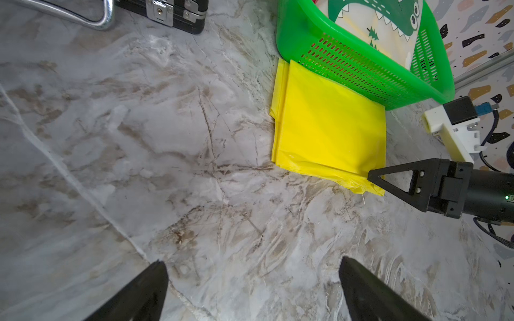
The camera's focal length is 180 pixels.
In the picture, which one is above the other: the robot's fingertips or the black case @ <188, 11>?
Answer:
the black case @ <188, 11>
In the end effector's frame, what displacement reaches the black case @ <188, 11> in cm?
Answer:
7.8 cm left, 14.4 cm up and 20.4 cm forward
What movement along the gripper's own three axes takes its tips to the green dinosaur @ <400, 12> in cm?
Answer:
23.8 cm right, 16.4 cm up and 30.5 cm forward
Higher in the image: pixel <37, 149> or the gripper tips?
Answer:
pixel <37, 149>
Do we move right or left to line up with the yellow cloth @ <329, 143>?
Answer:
right
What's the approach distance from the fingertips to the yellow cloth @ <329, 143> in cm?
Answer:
20.4 cm
